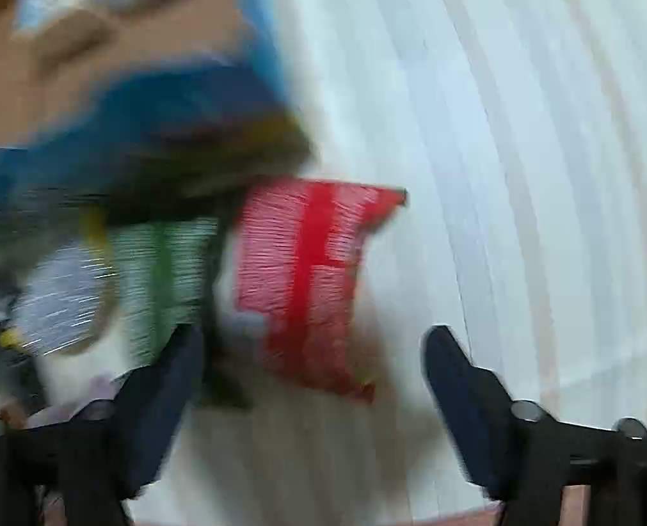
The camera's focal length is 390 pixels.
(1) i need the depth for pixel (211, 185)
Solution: 19.9 centimeters
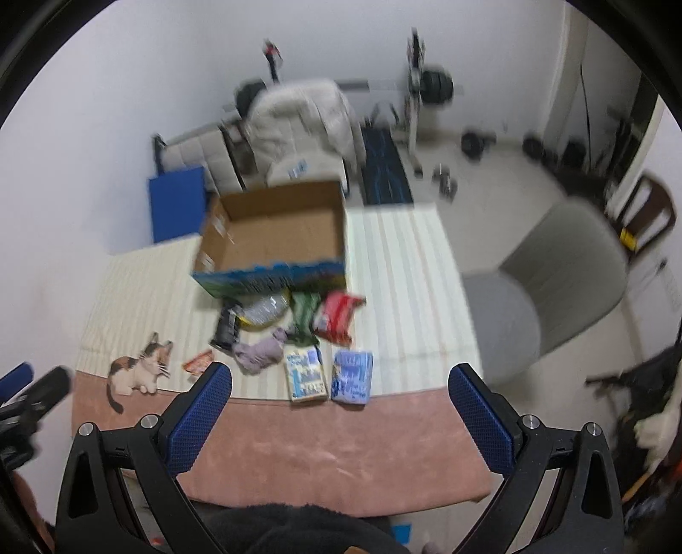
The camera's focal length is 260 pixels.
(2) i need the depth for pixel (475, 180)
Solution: 180.7 centimeters
